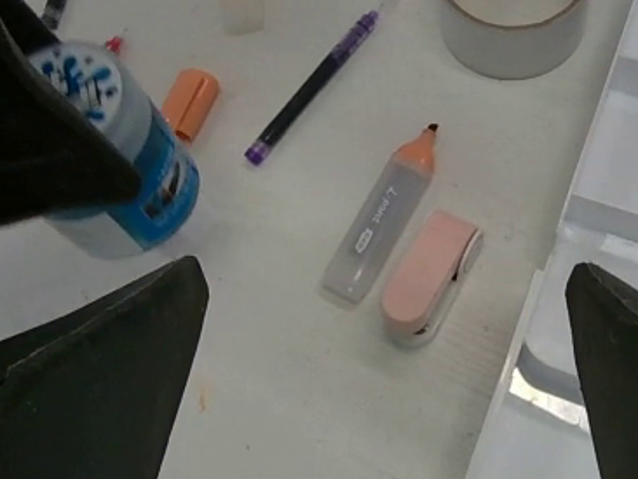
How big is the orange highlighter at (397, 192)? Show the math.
Real span ≈ 10.2 cm
Endpoints: (339, 294), (435, 126)
Apparent span = √((435 − 339)² + (294 − 126)²) = 193 px
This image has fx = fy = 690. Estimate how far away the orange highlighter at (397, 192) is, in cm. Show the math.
Distance = focal length × real span / apparent span = 690 × 10.2 / 193 = 36.5 cm
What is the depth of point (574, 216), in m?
0.342
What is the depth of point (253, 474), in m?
0.319
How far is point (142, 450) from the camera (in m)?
0.118
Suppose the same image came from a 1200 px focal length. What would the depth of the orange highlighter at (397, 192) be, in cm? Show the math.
Distance = focal length × real span / apparent span = 1200 × 10.2 / 193 = 63.4 cm
